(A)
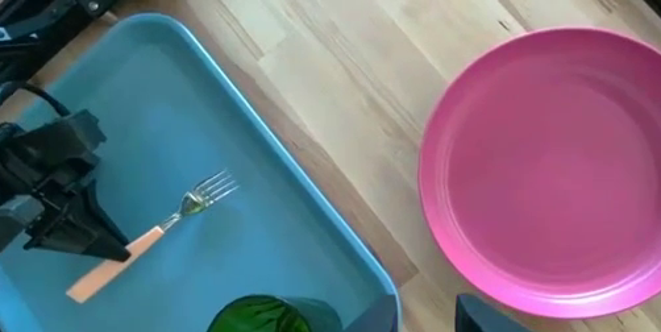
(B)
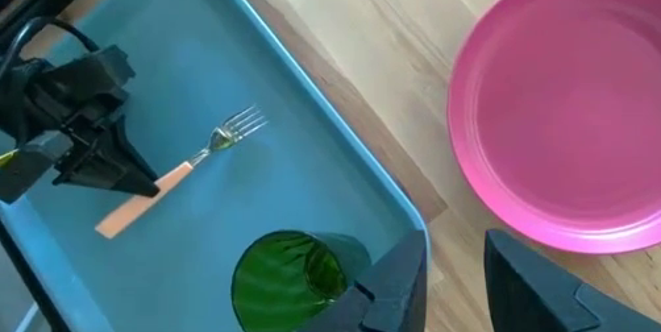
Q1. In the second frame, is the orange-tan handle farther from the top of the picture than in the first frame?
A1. no

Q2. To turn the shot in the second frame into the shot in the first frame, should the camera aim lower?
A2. no

